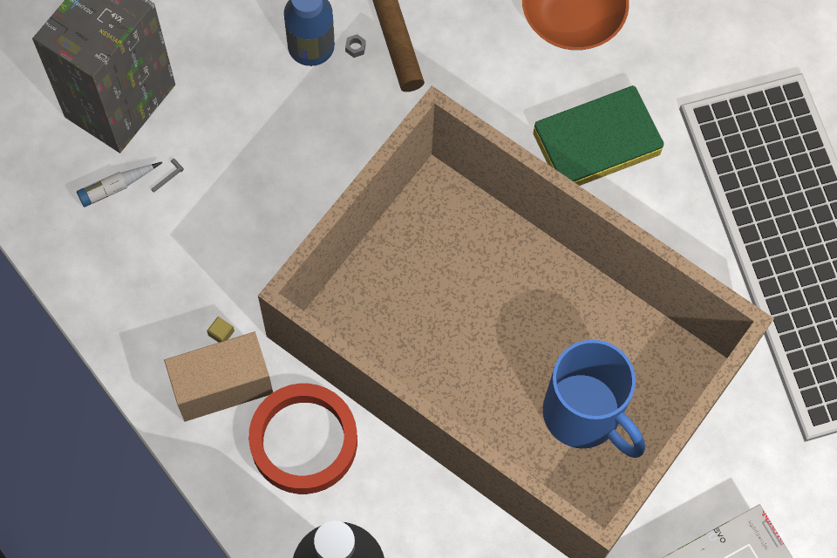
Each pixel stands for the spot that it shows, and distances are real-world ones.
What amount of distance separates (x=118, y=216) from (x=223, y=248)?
0.109 m

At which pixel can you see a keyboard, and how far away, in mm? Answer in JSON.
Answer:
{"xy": [779, 227], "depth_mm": 1671}

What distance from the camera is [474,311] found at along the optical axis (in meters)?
1.651

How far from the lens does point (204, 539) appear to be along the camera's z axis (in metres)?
2.515

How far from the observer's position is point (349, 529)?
4.188ft

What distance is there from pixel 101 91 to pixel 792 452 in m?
0.725

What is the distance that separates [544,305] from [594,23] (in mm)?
310

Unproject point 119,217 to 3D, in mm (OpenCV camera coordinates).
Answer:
(-292, -60, 1681)

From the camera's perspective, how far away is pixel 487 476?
4.994 ft

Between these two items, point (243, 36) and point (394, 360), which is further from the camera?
point (243, 36)

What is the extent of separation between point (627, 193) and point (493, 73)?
0.607 feet

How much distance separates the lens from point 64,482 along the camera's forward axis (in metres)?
2.540

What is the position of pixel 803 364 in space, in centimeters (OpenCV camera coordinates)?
(36.4, 8.0, 162.4)

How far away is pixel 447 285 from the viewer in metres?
1.659

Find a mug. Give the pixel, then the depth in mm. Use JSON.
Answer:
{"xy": [592, 392], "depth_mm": 1621}

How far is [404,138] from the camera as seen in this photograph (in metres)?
1.583

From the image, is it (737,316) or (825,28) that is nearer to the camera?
(737,316)

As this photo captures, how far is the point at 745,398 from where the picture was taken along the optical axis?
5.346 feet

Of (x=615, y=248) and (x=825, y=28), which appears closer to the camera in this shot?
(x=615, y=248)
